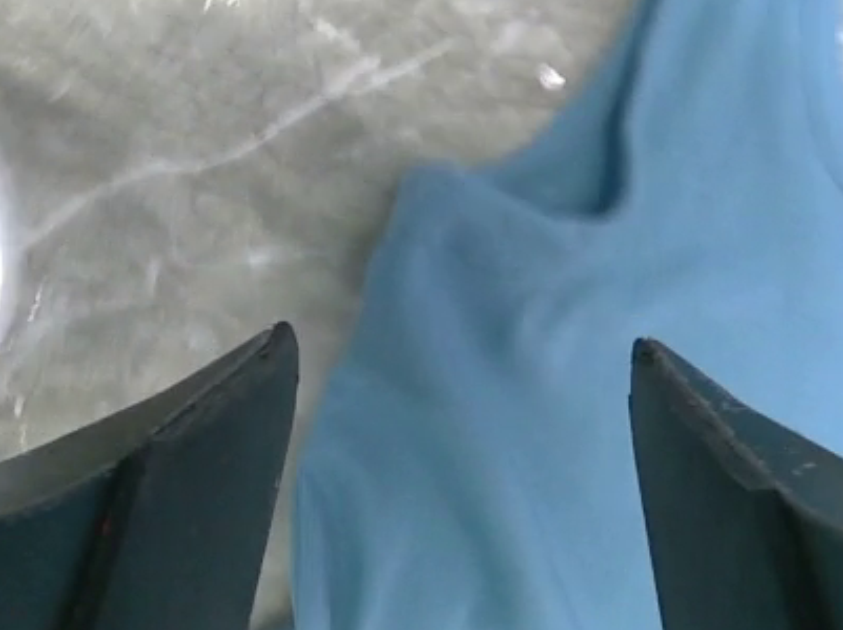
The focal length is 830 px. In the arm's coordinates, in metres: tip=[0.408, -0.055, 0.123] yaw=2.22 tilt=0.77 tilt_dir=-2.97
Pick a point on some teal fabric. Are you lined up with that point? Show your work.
Teal fabric: pixel (711, 208)
Spot straight below the gripper: (333, 243)
Gap right in the image ≈ 0.132 m
Gap up in the image ≈ 0.005 m
Image right, in the arm's axes = (cos(yaw), sin(yaw)) = (cos(2.22), sin(2.22)) = (-0.605, 0.797)
Image up, in the arm's axes = (-sin(yaw), cos(yaw)) = (-0.797, -0.605)
Move = gap right * image right + gap up * image up = 0.132 * (-0.605, 0.797) + 0.005 * (-0.797, -0.605) = (-0.084, 0.102) m
Target = tip + move = (0.408, -0.055) + (-0.084, 0.102) = (0.324, 0.047) m
Length of the move = sqrt((-0.084)^2 + 0.102^2) = 0.132 m
Lined up (within 0.02 m)? 0.132 >= 0.02, so no
